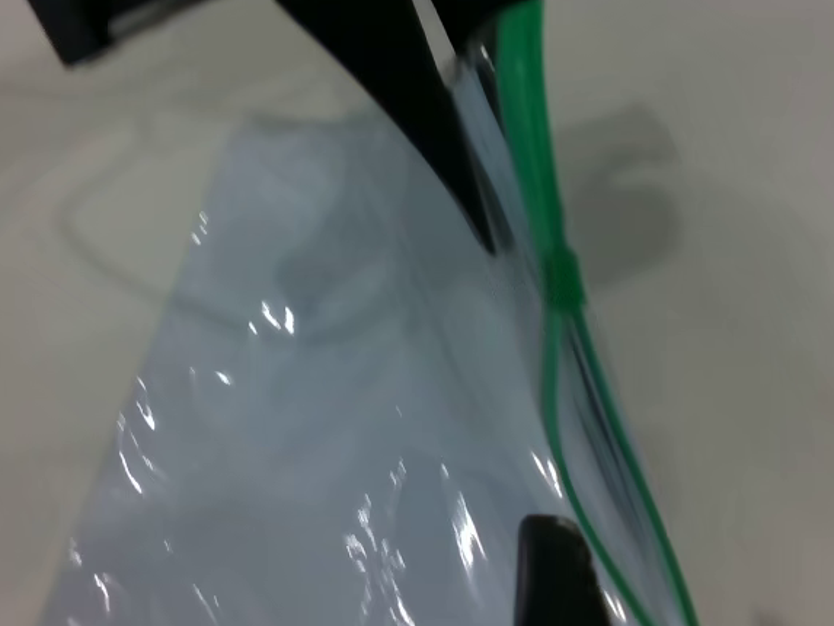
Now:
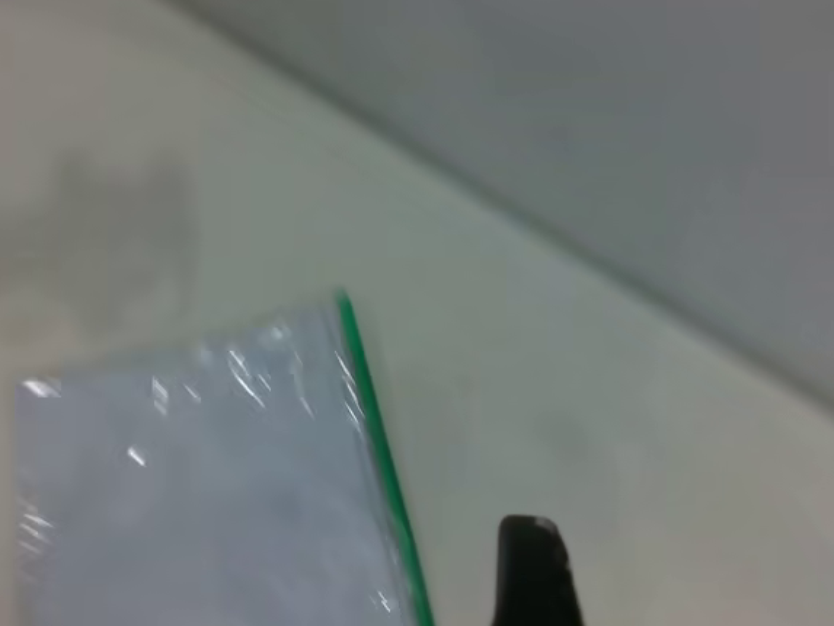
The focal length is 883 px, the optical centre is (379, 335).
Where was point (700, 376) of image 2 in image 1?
out of view
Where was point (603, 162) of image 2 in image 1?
out of view
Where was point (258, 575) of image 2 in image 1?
[478, 386]
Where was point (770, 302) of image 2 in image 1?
out of view
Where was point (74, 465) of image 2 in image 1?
[218, 170]
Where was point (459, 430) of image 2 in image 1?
out of view
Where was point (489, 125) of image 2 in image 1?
out of view
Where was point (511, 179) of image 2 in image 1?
out of view
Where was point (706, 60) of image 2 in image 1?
out of view
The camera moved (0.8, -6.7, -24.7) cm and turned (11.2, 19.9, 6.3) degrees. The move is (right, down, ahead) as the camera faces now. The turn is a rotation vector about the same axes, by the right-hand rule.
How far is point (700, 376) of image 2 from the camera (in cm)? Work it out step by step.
Match in image 1: out of view, so can't triangulate
Depth ≈ 61.4 cm
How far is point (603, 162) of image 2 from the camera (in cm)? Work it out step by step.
Match in image 1: out of view, so can't triangulate
Depth ≈ 56.3 cm
